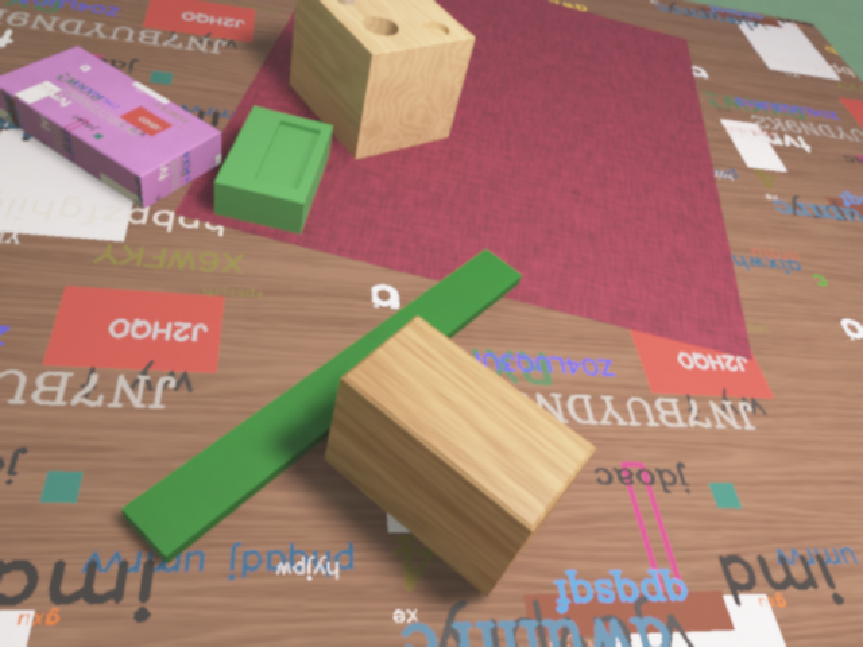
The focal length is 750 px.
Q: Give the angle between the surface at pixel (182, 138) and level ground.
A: 0°
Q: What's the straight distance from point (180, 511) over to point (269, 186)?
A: 0.20m
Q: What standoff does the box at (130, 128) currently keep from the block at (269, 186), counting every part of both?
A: 0.01m
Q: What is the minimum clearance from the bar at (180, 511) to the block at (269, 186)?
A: 0.08m
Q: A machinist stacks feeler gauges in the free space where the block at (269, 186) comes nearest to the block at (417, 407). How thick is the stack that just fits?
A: 0.13m
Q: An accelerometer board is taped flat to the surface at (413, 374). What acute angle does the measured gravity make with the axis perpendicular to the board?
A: 0°
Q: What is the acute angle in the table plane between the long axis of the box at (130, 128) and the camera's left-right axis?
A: 32°
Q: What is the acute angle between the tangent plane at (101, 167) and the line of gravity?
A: 0°
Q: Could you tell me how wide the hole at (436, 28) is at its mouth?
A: 0.02m
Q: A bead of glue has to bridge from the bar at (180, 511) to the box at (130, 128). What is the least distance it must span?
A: 0.15m
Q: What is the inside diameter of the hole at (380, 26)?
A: 0.02m
